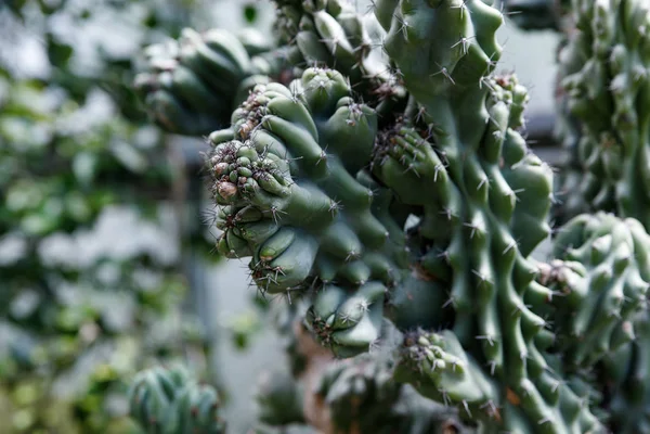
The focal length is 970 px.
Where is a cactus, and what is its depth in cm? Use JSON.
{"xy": [197, 80], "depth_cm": 83.6}
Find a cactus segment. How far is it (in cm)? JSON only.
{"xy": [309, 203], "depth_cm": 64.6}
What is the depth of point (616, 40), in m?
0.803
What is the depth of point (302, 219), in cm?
65.0
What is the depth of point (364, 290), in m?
0.686
